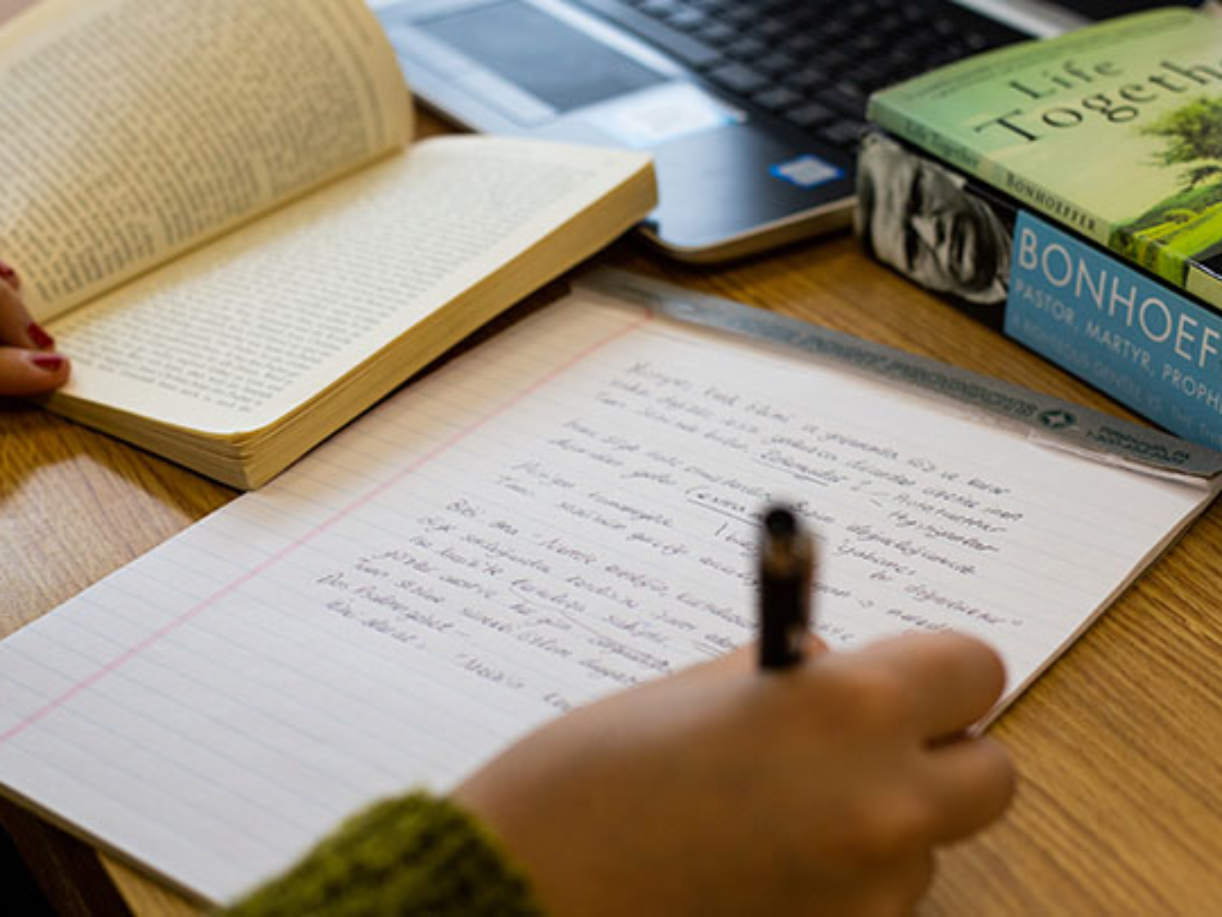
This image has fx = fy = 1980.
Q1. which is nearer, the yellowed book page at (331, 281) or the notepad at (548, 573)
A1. the notepad

